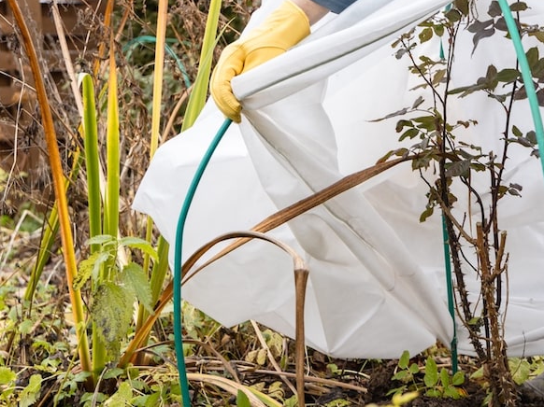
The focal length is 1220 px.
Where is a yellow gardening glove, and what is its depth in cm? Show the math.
Location: (256, 52)
Edges: (213, 100), (298, 7)
Apparent size = √((298 - 213)² + (100 - 7)²) = 126 px
Physical size ≈ 18.8 cm
Distance = focal length · physical size / apparent size = 1220 · 18.8 / 126 = 182.0 cm
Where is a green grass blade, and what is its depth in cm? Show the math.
Location: (92, 154)
Edges: (86, 74), (95, 234)
Apparent size = √((95 - 86)² + (234 - 74)²) = 160 px
Physical size ≈ 26.9 cm
Distance = focal length · physical size / apparent size = 1220 · 26.9 / 160 = 205.1 cm
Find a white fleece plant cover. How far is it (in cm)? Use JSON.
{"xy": [377, 234], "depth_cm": 188.5}
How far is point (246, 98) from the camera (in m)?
1.715
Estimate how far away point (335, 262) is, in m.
1.928
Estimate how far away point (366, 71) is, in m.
2.051
